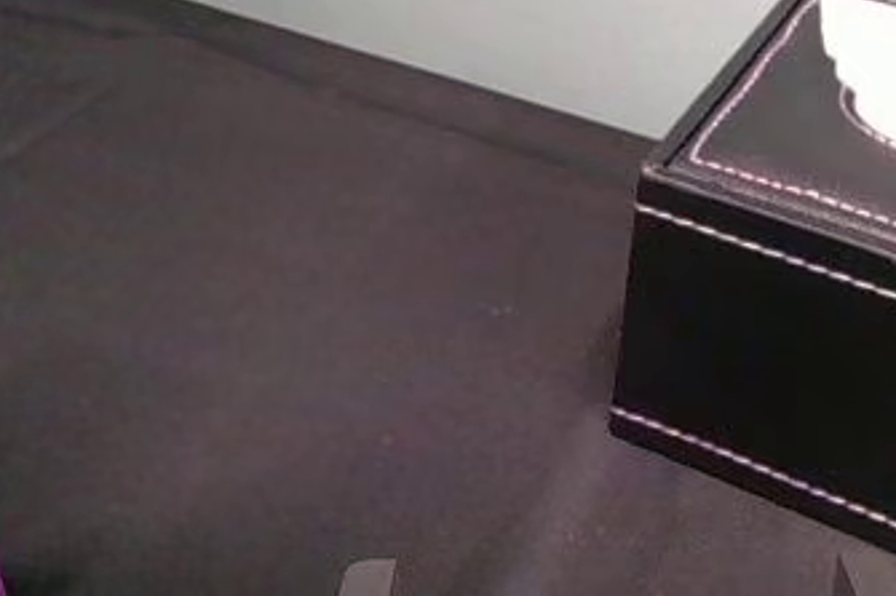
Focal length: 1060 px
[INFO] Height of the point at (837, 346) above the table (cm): 6
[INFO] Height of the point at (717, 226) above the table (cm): 9
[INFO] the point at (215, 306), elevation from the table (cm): 0
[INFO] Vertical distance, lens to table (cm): 24
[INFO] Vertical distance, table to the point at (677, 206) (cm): 9
